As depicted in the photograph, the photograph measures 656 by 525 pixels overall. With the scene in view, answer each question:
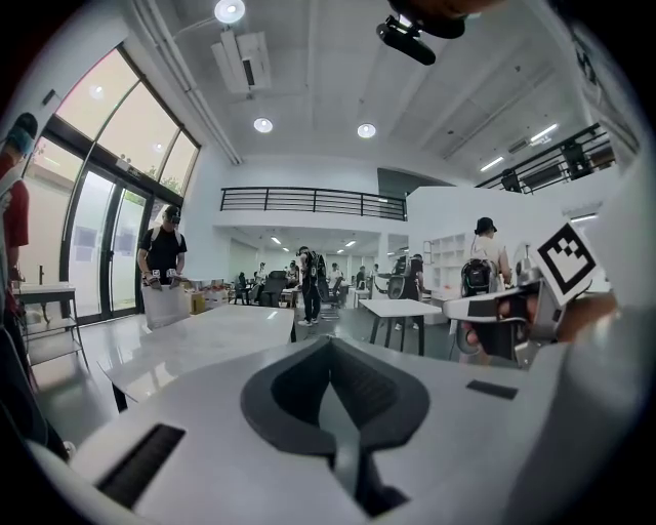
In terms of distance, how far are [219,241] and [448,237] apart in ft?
21.684

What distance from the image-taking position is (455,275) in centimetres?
278.8

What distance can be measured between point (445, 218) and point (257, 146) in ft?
20.672

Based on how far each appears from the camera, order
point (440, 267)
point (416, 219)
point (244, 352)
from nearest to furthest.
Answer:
point (244, 352) < point (440, 267) < point (416, 219)

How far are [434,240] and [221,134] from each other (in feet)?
21.522

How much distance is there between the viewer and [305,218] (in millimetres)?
4524

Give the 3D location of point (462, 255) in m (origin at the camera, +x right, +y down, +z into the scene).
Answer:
(2.781, -0.142, 2.573)

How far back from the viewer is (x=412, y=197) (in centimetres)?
446.9

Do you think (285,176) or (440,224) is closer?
(440,224)

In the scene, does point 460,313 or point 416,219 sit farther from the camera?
point 416,219

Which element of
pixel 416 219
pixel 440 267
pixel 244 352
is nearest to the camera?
pixel 244 352

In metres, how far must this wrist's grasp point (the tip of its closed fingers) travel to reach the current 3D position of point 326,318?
3.668

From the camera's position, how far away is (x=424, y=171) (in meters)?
5.051

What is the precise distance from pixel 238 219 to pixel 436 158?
320.37 inches

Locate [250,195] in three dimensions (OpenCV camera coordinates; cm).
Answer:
(-251.8, -222.7, 456.4)

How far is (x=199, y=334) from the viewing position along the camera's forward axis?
62.4 cm

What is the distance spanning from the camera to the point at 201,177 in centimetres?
332.2

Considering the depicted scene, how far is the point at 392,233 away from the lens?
4.702 meters

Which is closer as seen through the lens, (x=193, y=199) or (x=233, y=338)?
(x=233, y=338)

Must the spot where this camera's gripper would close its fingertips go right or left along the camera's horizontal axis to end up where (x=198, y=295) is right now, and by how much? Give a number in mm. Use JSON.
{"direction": "left", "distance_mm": 2932}

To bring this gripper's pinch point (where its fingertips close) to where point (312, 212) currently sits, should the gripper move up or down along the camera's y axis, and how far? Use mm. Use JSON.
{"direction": "up", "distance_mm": 1573}

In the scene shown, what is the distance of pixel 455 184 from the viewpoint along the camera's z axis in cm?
515.4

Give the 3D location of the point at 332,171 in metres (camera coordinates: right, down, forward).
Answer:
(0.191, -3.137, 4.869)

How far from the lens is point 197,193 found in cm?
329.3

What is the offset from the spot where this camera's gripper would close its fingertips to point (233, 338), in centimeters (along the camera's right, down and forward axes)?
(-47.4, 32.6, 54.5)

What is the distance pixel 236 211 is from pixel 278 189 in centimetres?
153.1

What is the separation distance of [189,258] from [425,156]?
9.011m
